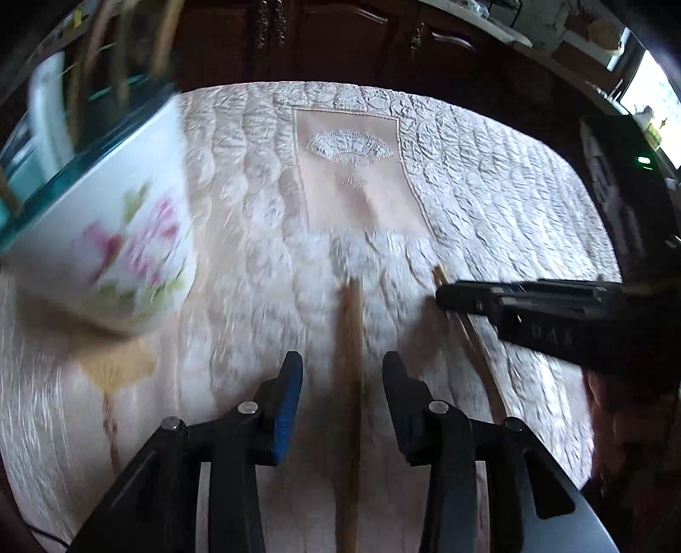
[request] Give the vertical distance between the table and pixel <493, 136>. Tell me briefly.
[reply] Measured up from the table, pixel <493, 136> is at 40 mm.
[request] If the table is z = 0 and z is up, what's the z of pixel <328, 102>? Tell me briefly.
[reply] Relative to the table, the height of pixel <328, 102> is 40 mm.
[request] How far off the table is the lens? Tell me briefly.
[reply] The camera is 141 mm above the table.
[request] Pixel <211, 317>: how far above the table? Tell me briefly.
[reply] Pixel <211, 317> is 0 mm above the table.
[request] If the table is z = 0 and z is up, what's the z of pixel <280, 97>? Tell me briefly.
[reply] Measured up from the table, pixel <280, 97> is at 44 mm.
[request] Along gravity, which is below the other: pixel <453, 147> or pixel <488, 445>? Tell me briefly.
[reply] The one that's lower is pixel <453, 147>.
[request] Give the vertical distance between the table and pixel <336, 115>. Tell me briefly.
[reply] Measured up from the table, pixel <336, 115> is at 31 mm.
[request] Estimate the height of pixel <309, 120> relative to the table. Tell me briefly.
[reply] Pixel <309, 120> is 26 mm above the table.
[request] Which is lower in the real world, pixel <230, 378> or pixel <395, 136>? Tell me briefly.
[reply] Of pixel <230, 378> and pixel <395, 136>, pixel <230, 378> is lower.
